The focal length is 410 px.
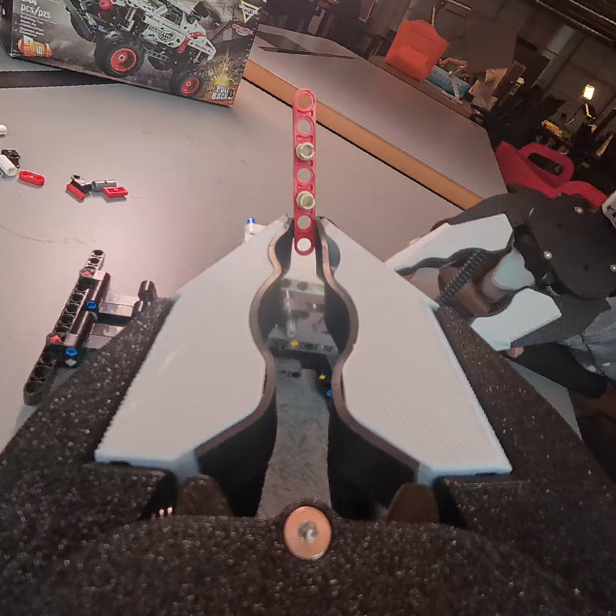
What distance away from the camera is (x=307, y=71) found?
86.2 cm

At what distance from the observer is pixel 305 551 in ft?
0.18

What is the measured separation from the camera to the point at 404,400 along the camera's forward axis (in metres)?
0.08

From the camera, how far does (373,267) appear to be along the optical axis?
0.11 meters

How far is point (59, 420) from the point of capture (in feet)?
0.23

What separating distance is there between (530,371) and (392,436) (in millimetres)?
385

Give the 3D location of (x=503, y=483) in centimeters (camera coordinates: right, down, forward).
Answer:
(2.9, 2.5, 6.5)

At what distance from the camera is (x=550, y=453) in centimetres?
6.8

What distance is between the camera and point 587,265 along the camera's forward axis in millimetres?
267

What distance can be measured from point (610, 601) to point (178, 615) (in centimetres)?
5.0

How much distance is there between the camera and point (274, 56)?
812 mm

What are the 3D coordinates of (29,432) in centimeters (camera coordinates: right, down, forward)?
(-4.5, 2.0, 7.0)

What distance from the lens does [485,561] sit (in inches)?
2.08

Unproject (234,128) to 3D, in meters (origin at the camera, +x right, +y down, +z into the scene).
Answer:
(-0.096, -0.240, 0.522)
